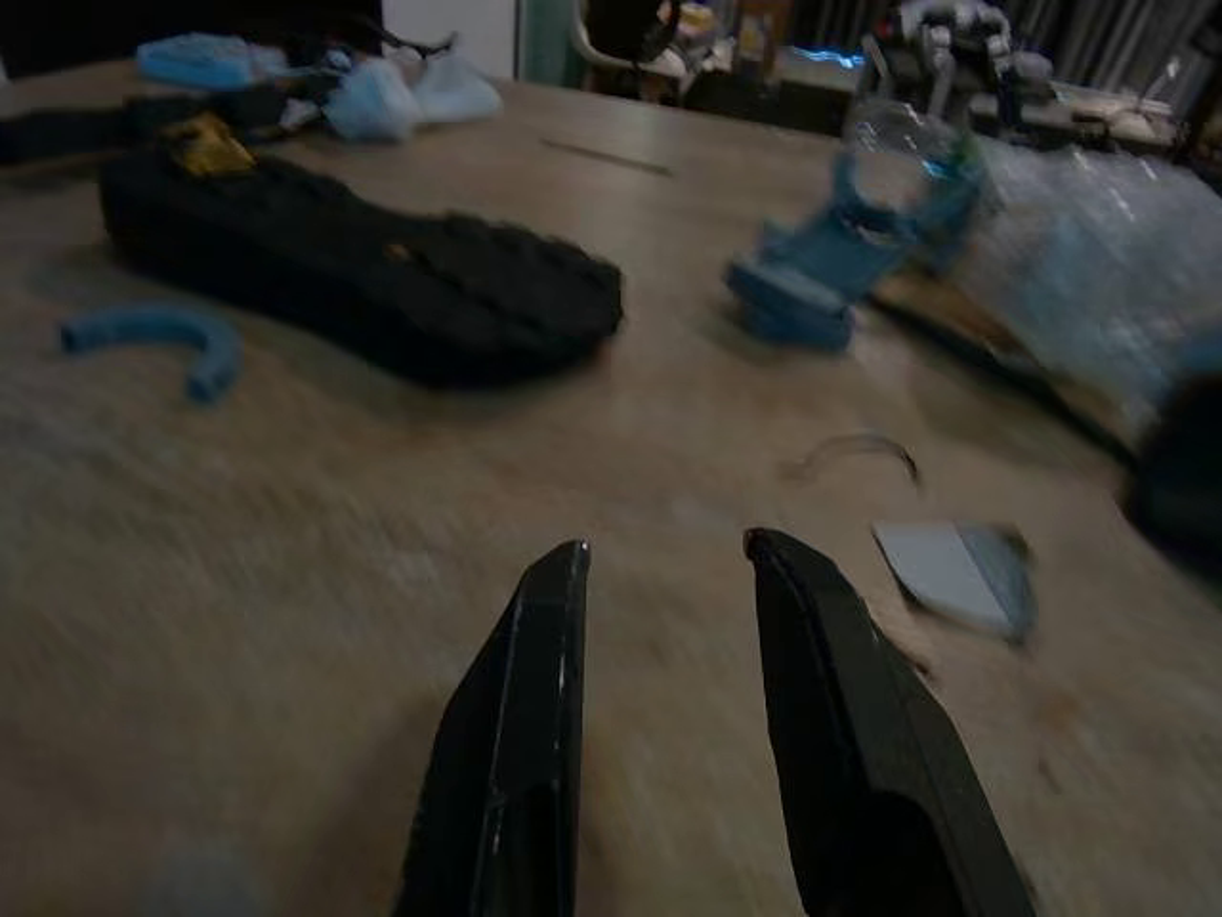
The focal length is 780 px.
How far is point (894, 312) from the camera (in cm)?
32.3
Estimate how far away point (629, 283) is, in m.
0.324
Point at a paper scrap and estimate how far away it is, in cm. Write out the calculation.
Pixel: (961, 572)
Edges: (896, 575), (1029, 585)
Apparent span = sqrt((1029 - 896)^2 + (585 - 575)^2) = 133 px
Actual span: about 3.5 cm
Distance = focal length * actual span / apparent span = 780 * 3.5 / 133 = 20.5 cm
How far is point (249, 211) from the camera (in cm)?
27.9
